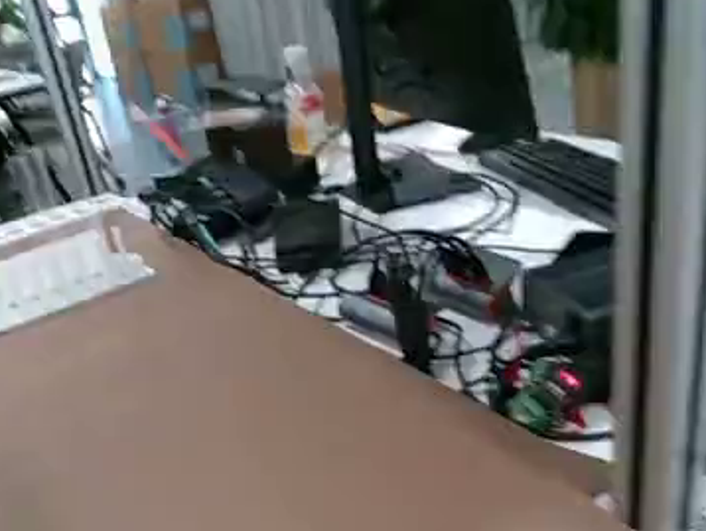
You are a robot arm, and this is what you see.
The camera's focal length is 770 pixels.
For pixel <515, 385> versus pixel <460, 492>, the deeper object is pixel <515, 385>.
Measured from the camera, pixel <494, 214> is 41.1 in away.
How much farther pixel <389, 152> is than pixel <288, 512> from the camera: 34.0 in.
Measured from the camera, pixel <103, 376> is 29.3 in away.
The image puts pixel <210, 423> at a depth of 25.1 in.
In the real scene, pixel <288, 512> and pixel <515, 385> are separated by 8.7 in, point to point.
